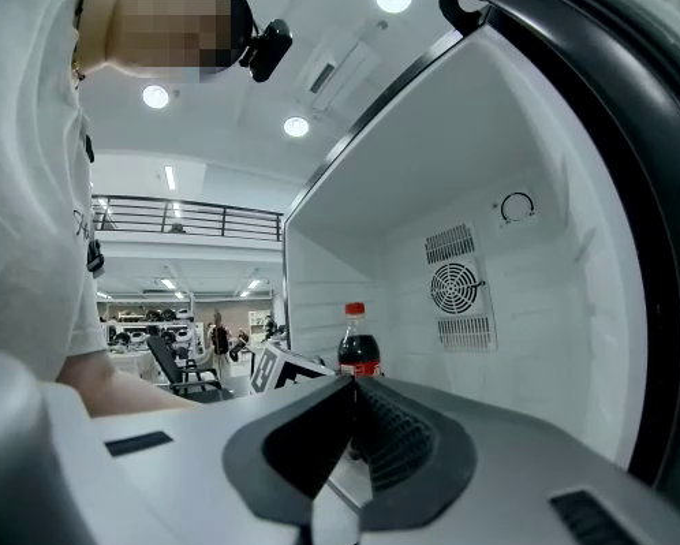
estimated depth of pixel (333, 282): 0.40 metres.
depth difference (pixel (321, 148) farther than the fan vent at (455, 290)): 3.86 metres.
real distance pixel (321, 148) to the fan vent at (455, 290): 4.78 metres.
pixel (418, 174) z-depth: 0.24 metres.
pixel (164, 253) distance from viewpoint: 3.20 metres.
measured depth of pixel (359, 238): 0.44 metres.
